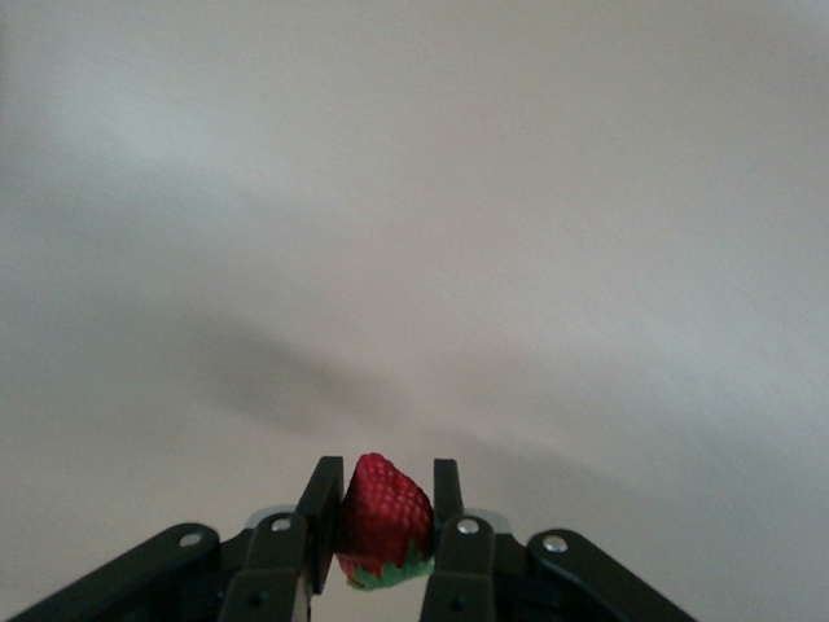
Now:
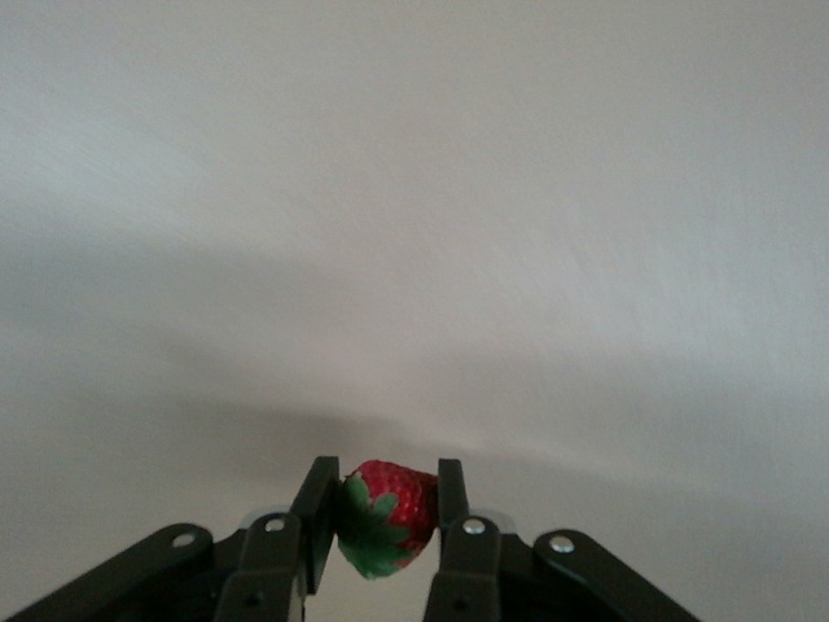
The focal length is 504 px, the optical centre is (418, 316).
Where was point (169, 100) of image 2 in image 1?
[454, 364]
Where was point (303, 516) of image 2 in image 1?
on the gripper
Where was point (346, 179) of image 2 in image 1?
[579, 440]
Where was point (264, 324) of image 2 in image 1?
hidden
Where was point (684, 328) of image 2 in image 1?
out of view
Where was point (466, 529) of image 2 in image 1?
on the gripper
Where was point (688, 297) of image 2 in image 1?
out of view
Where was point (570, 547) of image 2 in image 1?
on the gripper
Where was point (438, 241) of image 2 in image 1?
[642, 496]
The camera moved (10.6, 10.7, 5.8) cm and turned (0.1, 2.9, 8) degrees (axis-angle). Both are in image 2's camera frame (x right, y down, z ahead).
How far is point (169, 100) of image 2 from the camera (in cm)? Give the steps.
Same point in image 1: (454, 364)
Lens distortion: small
With the camera's turn undone = (454, 364) rotated by (-0.1, -2.9, -8) degrees = (435, 361)
Parallax in x = 435 - 169 = 266 px
Pixels from centre = 435 - 418 = 17 px
Depth = (focal length * move right - pixels from centre * move ahead) / parallax = (504 * 10.6 - 17 * 5.8) / 266 = (5342.4 - 98.6) / 266 = 5243.8 / 266 = 19.7 cm
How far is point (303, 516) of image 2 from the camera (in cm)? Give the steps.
Same point in image 1: it moves with the camera, so can't triangulate
Estimated depth ~ 12.4 cm
